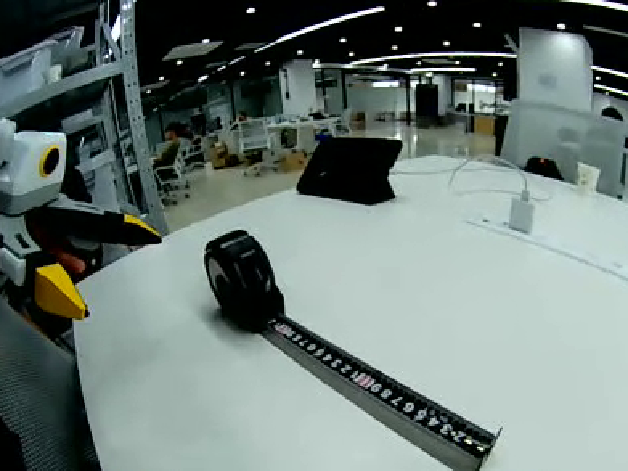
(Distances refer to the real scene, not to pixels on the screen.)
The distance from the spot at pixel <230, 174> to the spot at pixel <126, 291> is 4612 mm.
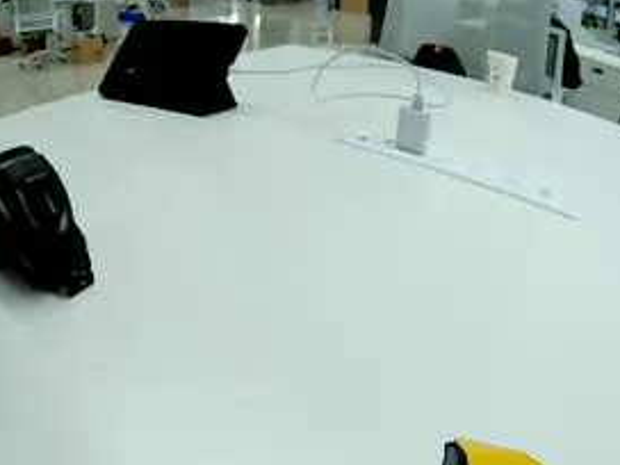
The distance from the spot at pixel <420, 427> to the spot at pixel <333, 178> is 288 mm.
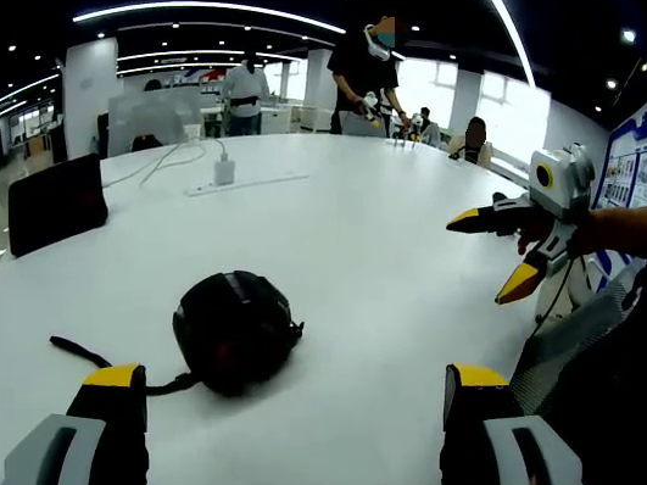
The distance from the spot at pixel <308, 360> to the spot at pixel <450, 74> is 6244 mm.
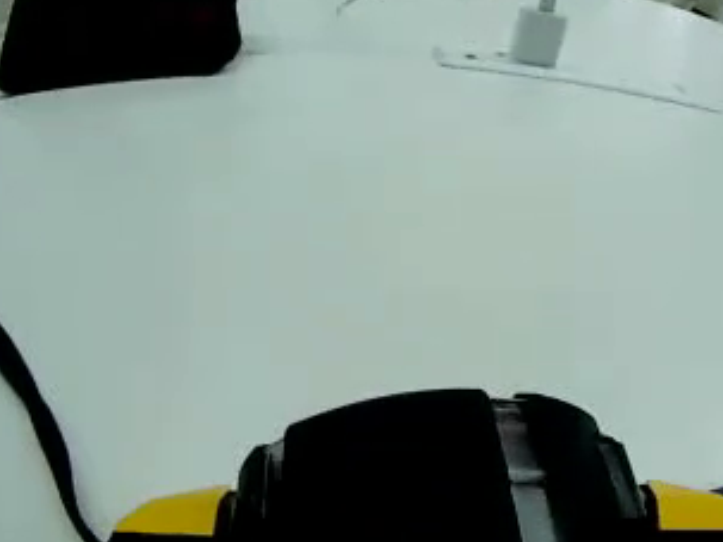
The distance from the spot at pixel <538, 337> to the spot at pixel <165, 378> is 154 mm.
